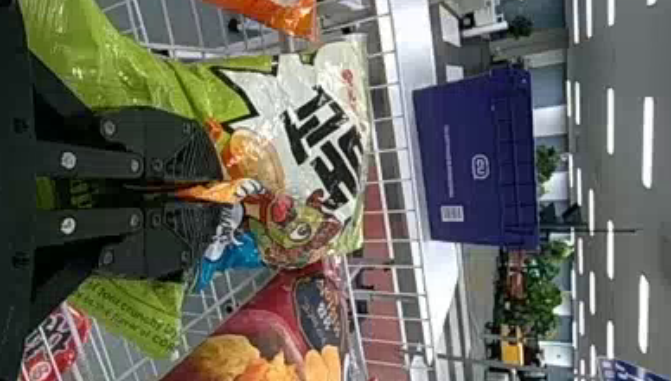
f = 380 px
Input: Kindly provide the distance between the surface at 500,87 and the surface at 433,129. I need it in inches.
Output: 8.7 in
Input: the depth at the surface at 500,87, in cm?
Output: 99.7 cm
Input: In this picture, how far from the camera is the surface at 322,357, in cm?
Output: 25.7 cm
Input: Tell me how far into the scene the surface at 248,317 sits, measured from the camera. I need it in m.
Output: 0.230 m
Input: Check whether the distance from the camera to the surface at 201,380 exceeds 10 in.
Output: no
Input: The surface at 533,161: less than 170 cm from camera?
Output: yes
